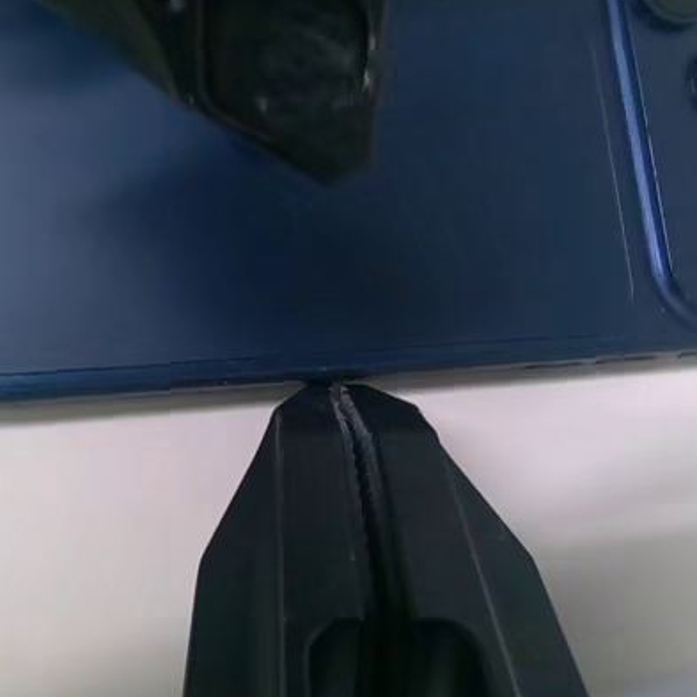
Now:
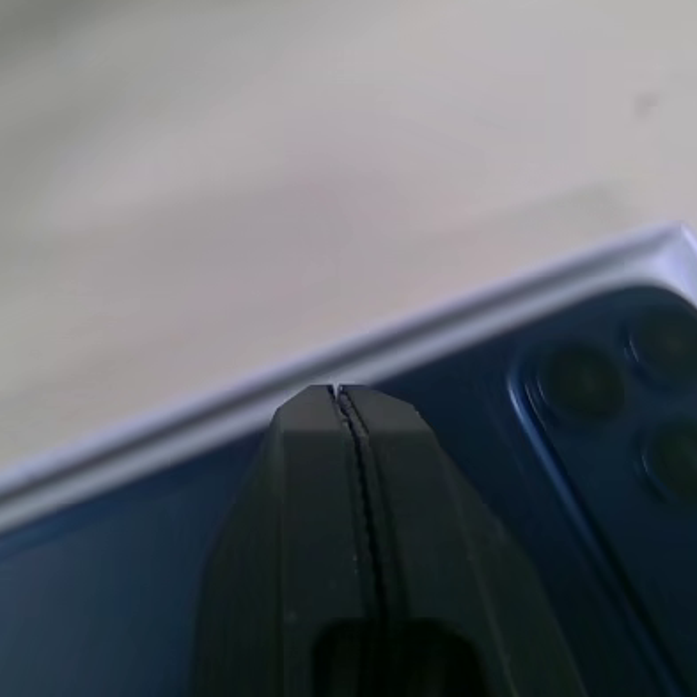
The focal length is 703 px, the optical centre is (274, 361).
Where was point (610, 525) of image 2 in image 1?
moved
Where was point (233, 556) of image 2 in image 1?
on the gripper
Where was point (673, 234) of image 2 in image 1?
out of view
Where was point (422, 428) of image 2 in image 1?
on the gripper
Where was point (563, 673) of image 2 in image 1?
on the gripper
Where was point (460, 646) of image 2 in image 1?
on the gripper
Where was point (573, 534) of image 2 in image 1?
moved
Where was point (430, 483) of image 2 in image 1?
on the gripper
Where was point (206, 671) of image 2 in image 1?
on the gripper
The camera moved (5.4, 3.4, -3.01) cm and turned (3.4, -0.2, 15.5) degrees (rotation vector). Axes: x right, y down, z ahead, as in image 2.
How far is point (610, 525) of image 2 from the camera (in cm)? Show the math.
Same point in image 1: it moved, so can't triangulate
Estimated depth ~ 11.0 cm
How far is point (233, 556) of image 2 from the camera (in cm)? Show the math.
Same point in image 1: it moves with the camera, so can't triangulate
Estimated depth ~ 6.6 cm
